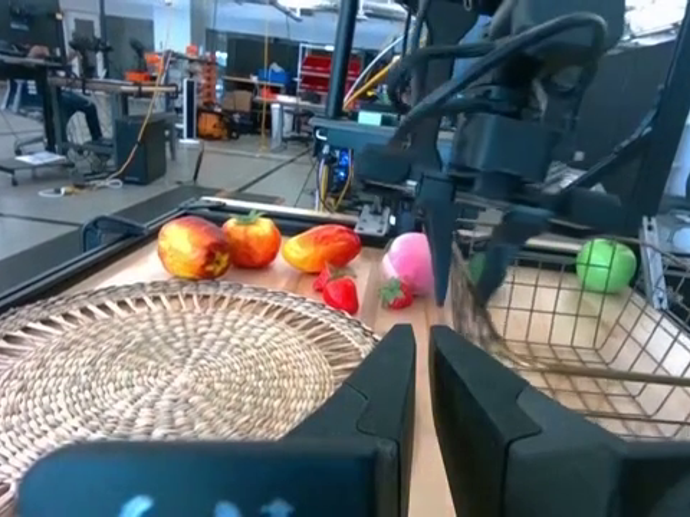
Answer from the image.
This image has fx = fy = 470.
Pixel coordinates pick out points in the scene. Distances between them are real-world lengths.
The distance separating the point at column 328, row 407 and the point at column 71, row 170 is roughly 4206 millimeters.
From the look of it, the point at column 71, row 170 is 3672 millimeters from the camera.
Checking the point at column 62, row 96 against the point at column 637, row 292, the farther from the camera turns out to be the point at column 62, row 96.
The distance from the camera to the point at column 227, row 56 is 4355 millimeters.
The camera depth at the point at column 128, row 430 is 280 millimeters.
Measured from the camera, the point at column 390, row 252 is 484 millimeters away.
